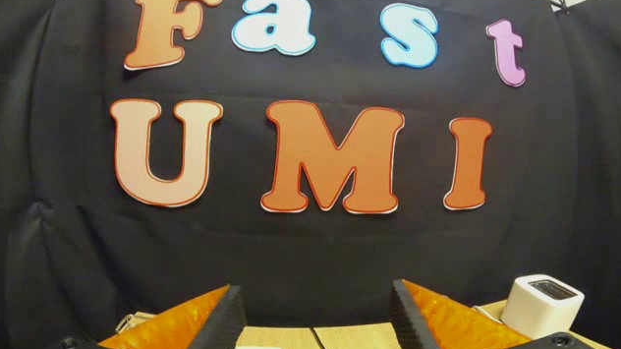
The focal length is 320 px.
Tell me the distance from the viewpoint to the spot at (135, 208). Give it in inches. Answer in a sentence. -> From the lens, the spot at (135, 208) is about 29.2 in away.
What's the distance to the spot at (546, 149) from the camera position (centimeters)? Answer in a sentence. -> In camera coordinates, the spot at (546, 149) has a depth of 89.5 cm.
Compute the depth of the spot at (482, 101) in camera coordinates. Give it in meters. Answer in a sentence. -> Relative to the camera, the spot at (482, 101) sits at a depth of 0.839 m.
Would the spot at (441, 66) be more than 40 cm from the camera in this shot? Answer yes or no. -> yes
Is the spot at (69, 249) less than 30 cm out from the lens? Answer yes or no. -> no
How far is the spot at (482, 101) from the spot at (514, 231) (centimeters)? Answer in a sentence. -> From the spot at (482, 101) to the spot at (514, 231) it is 51.9 cm.
